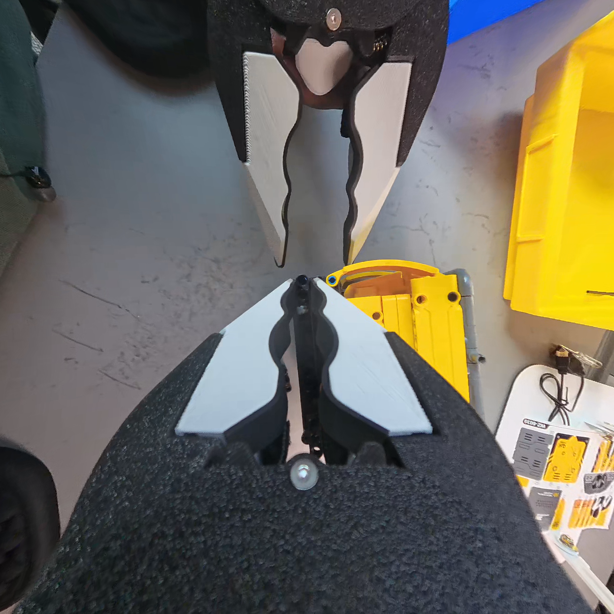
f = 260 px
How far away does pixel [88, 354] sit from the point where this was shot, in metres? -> around 0.200 m
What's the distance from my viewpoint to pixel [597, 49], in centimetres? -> around 19.1 cm
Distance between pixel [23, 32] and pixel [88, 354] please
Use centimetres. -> around 22.3 cm
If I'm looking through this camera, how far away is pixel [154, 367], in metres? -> around 0.211 m
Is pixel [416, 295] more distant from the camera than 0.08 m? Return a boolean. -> true
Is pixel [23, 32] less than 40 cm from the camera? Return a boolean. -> true
